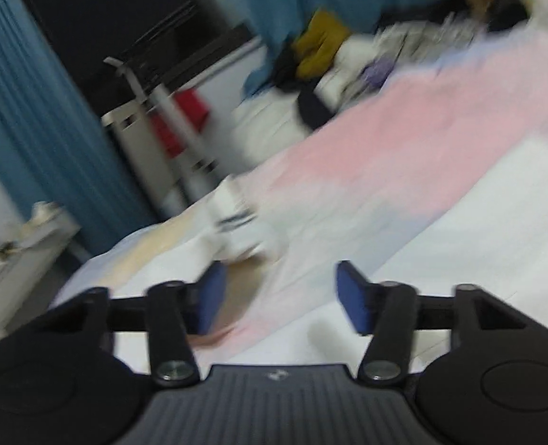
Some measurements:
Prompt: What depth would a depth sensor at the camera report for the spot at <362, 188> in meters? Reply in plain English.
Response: Close to 0.42 m.

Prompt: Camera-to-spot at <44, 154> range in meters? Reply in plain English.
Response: About 1.70 m.

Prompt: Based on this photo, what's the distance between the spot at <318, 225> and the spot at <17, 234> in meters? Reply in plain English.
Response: About 1.92 m, straight-line.

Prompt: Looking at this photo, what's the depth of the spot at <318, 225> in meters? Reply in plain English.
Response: 0.43 m or so.

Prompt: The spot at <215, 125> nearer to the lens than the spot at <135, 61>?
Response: No.

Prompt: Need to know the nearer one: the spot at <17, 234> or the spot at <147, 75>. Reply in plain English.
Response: That's the spot at <147, 75>.

